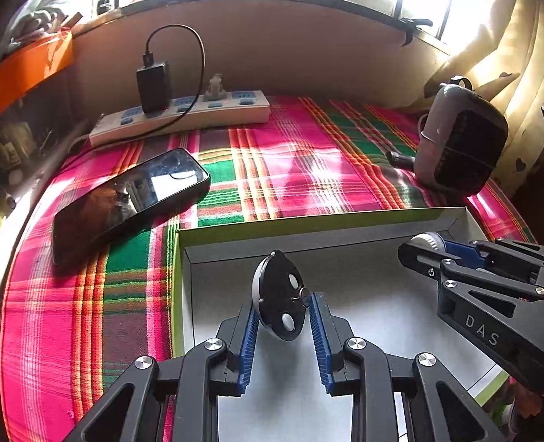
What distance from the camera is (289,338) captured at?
104mm

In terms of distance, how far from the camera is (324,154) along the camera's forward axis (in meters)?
0.254

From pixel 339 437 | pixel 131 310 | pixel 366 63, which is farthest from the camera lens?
pixel 366 63

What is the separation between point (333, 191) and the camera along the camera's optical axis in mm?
211

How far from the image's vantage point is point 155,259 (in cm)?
15.1

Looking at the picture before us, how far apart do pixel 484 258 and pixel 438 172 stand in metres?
0.138

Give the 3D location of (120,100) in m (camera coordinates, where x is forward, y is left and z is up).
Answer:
(0.352, 0.304, 0.248)

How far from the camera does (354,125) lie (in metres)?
0.329

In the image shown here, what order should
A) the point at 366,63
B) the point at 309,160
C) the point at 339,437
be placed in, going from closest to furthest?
the point at 339,437, the point at 309,160, the point at 366,63

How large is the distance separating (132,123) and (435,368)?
35.6 centimetres

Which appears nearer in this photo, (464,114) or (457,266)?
(457,266)

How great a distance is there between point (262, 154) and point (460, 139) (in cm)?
21.7

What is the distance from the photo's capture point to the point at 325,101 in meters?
0.393

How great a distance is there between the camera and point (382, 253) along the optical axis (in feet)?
0.538

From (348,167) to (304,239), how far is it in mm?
130

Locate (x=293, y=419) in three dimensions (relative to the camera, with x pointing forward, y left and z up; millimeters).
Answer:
(90, -10, -104)

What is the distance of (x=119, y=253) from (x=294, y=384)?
151 millimetres

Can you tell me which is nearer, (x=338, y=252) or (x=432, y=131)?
(x=338, y=252)

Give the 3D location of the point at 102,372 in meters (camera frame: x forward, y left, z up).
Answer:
(0.094, 0.109, -0.090)

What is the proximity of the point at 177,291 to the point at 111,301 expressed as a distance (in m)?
0.069

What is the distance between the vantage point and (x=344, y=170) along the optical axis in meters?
0.236

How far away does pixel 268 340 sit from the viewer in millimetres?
121
